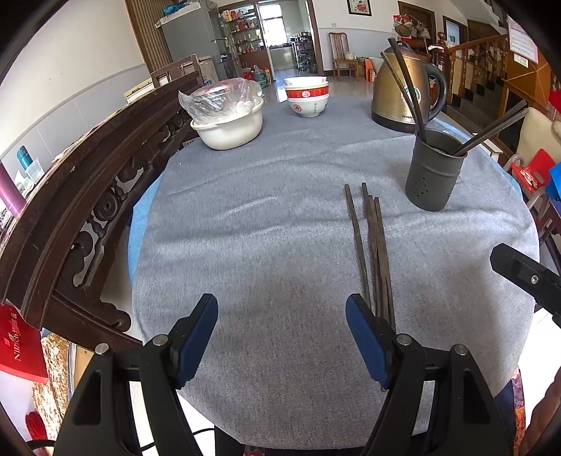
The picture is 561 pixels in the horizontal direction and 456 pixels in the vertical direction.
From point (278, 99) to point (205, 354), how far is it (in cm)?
317.0

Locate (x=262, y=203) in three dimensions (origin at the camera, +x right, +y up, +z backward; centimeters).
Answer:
(-2.6, 5.5, -31.9)

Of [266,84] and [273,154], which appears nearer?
[273,154]

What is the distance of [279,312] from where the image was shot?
0.213 metres

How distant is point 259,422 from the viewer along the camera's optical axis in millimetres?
139

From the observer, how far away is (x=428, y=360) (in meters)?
0.060

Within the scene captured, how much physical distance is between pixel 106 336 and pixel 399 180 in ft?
1.966

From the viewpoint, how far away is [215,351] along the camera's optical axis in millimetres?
192

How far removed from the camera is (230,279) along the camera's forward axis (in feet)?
0.819

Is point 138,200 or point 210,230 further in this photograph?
point 138,200

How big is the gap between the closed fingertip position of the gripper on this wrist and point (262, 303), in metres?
0.100

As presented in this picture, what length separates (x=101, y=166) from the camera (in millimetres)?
298

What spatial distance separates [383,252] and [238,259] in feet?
0.573

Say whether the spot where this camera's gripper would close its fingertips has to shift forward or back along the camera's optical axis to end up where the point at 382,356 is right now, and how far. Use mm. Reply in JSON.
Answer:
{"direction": "back", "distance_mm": 65}

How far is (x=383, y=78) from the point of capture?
0.344 meters

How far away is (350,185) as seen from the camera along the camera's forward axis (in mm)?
312

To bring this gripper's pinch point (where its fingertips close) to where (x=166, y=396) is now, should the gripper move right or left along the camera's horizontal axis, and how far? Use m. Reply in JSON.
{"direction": "left", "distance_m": 0.034}

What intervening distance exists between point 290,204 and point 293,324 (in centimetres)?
17.2

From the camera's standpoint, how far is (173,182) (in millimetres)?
417

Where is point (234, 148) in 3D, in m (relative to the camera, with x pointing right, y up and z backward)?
(-0.104, 0.214, -0.457)

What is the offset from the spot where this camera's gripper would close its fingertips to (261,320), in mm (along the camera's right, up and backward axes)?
(-19, -47, -79)

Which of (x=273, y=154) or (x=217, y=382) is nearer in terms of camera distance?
(x=217, y=382)

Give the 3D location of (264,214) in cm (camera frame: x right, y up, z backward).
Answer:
(-2.2, 3.7, -30.3)

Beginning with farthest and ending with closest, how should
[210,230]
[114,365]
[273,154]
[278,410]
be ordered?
[273,154] → [210,230] → [278,410] → [114,365]

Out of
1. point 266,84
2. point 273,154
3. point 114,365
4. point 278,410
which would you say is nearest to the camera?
point 114,365

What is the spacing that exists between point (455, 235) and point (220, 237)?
0.334m
